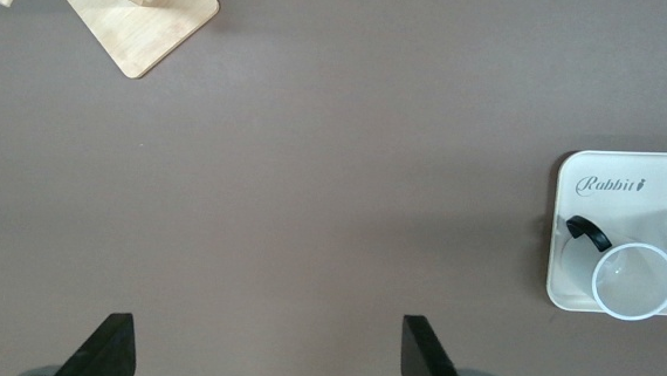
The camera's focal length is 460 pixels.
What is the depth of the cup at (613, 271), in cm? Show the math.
True size ≈ 8.9 cm
Opposite edges: (600, 305), (626, 239)
Size in pixels = √((626 − 600)² + (305 − 239)²) = 71 px
Depth = focal length × true size ÷ size in pixels = 460 × 8.9 ÷ 71 = 57.7 cm
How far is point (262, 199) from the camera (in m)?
0.636
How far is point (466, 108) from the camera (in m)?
0.601
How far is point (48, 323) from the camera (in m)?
0.683
